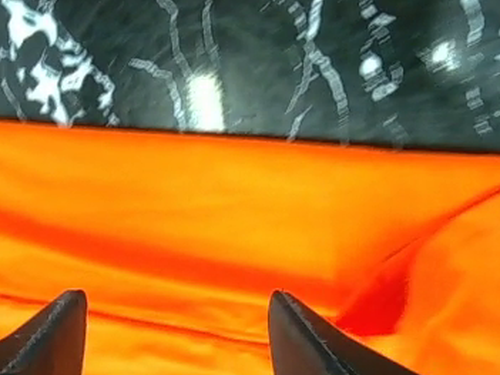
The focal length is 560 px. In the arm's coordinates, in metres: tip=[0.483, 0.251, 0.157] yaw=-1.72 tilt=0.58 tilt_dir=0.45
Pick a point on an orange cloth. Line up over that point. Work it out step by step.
Orange cloth: at (479, 268)
Going straight down, the gripper lands at: (280, 163)
Error right in the picture: about 0.095 m
Error up in the picture: about -0.040 m
Picture right, in the arm's axes = (cos(yaw), sin(yaw)) = (cos(-1.72), sin(-1.72)) = (-0.149, -0.989)
Picture up, in the arm's axes = (-sin(yaw), cos(yaw)) = (0.989, -0.149)
Move = error right * picture right + error up * picture up = 0.095 * (-0.149, -0.989) + (-0.040) * (0.989, -0.149) = (-0.054, -0.088) m
Goal = tip + move = (0.483, 0.251) + (-0.054, -0.088) = (0.429, 0.163) m
Length of the move = sqrt((-0.054)^2 + (-0.088)^2) = 0.103 m
Already lined up (within 0.02 m)? 0.103 >= 0.02, so no
